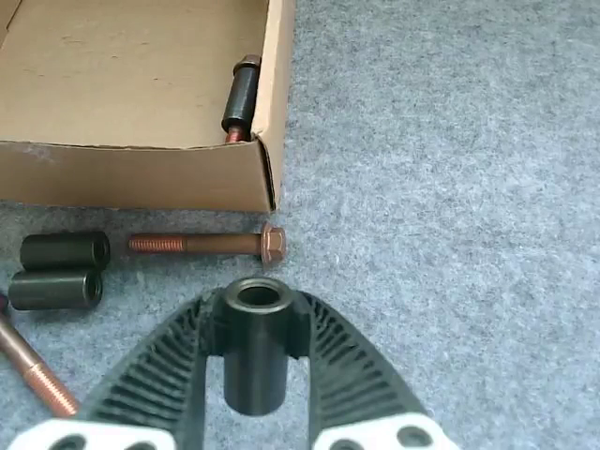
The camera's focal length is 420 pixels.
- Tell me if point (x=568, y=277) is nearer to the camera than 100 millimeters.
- No
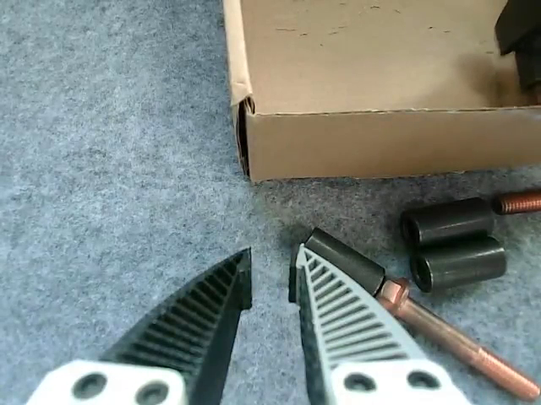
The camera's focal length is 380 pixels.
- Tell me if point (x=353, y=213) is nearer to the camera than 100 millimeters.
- No
